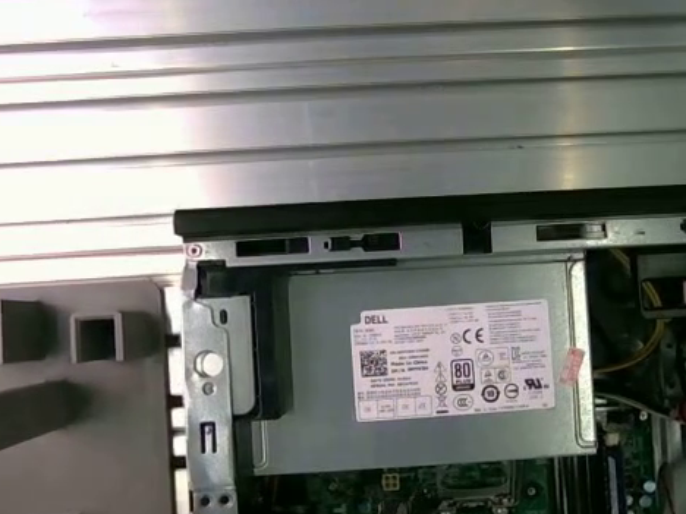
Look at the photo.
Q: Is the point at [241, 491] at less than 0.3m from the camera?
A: yes
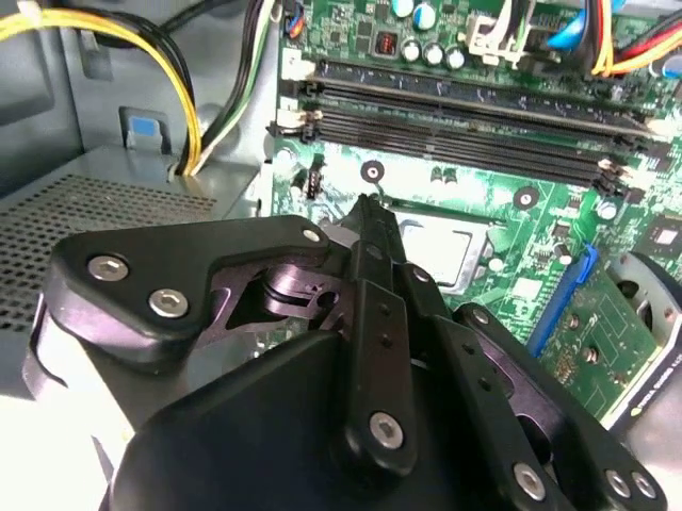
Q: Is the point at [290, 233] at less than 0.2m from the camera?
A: yes
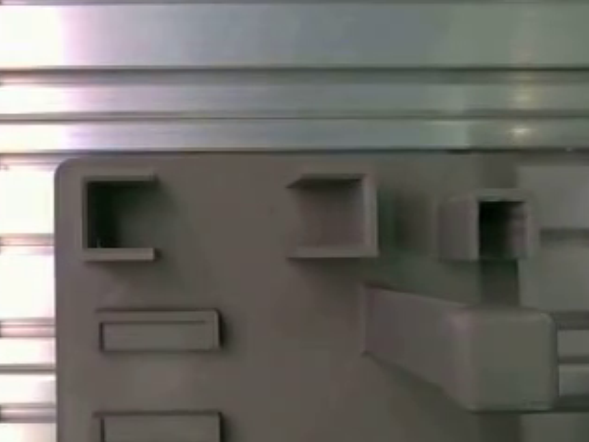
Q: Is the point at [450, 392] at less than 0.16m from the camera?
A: no
